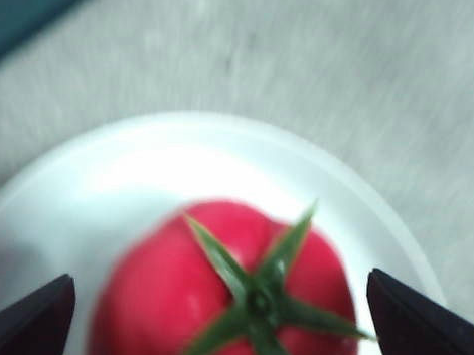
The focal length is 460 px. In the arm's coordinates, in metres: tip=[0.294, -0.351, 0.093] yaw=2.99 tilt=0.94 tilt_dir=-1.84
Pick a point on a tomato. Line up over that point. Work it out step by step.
Tomato: pixel (225, 326)
Where the gripper would land: (226, 284)
Error right in the picture: about -0.001 m
Error up in the picture: about -0.012 m
Picture right, in the arm's axes = (cos(yaw), sin(yaw)) = (cos(2.99), sin(2.99)) = (-0.989, 0.151)
Picture up, in the arm's axes = (-sin(yaw), cos(yaw)) = (-0.151, -0.989)
Move = error right * picture right + error up * picture up = -0.001 * (-0.989, 0.151) + (-0.012) * (-0.151, -0.989) = (0.003, 0.012) m
Goal = tip + move = (0.294, -0.351) + (0.003, 0.012) = (0.297, -0.339) m
Length of the move = sqrt(0.003^2 + 0.012^2) = 0.012 m
Already lined up (within 0.02 m)? 0.012 < 0.02, so yes
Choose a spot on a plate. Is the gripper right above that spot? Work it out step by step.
Plate: pixel (146, 164)
Where the gripper would land: (226, 284)
Error right in the picture: about -0.027 m
Error up in the picture: about 0.069 m
Picture right, in the arm's axes = (cos(yaw), sin(yaw)) = (cos(2.99), sin(2.99)) = (-0.989, 0.151)
Picture up, in the arm's axes = (-sin(yaw), cos(yaw)) = (-0.151, -0.989)
Move = error right * picture right + error up * picture up = -0.027 * (-0.989, 0.151) + 0.069 * (-0.151, -0.989) = (0.016, -0.072) m
Goal = tip + move = (0.294, -0.351) + (0.016, -0.072) = (0.310, -0.423) m
Length of the move = sqrt(0.016^2 + (-0.072)^2) = 0.074 m
Lined up (within 0.02 m)? 0.074 >= 0.02, so no
